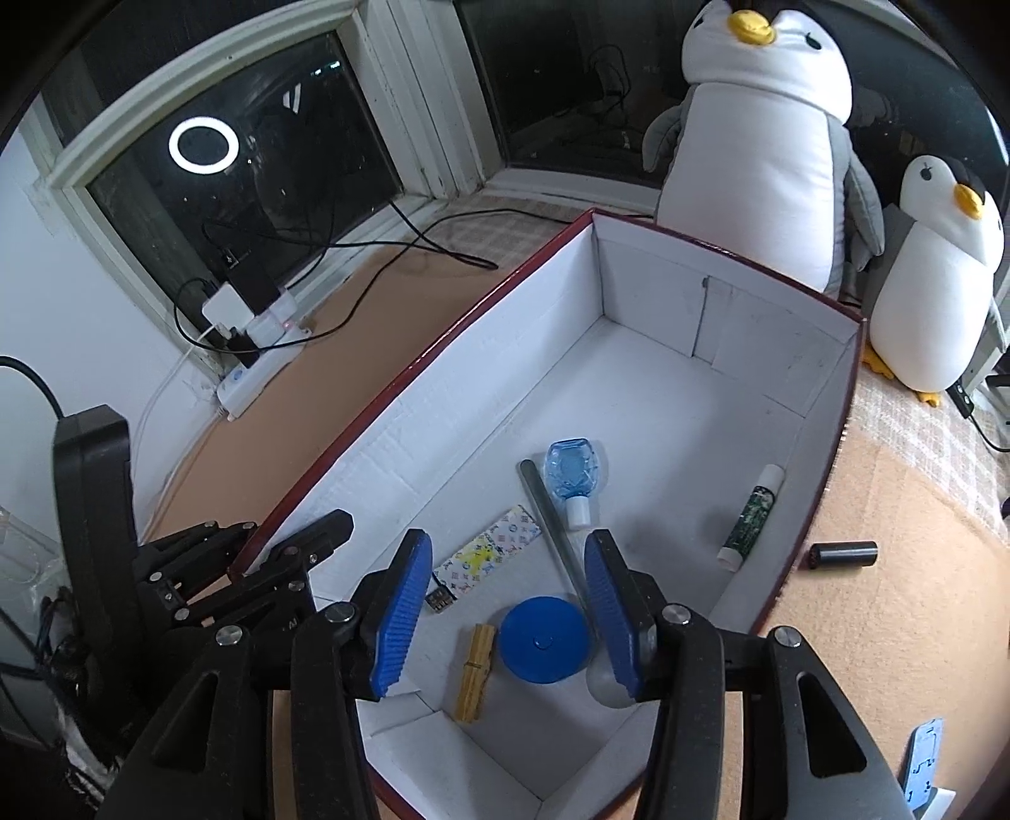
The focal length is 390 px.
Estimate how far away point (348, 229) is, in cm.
46.8
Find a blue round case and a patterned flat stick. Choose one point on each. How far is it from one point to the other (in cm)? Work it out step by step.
Blue round case: at (543, 638), depth ≈ 19.0 cm
Patterned flat stick: at (490, 556), depth ≈ 22.2 cm
Difference across the image ≈ 4.8 cm
Depth difference = 22.2 - 19.0 = 3.2 cm
Straight-line distance = sqrt(difference across the image^2 + depth difference^2) = sqrt(4.8^2 + 3.2^2) = 5.8 cm
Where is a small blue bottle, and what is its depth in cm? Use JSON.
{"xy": [573, 474], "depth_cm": 23.5}
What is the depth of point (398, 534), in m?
0.252
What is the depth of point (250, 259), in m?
0.322
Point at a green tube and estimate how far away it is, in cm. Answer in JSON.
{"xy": [752, 518], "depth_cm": 19.1}
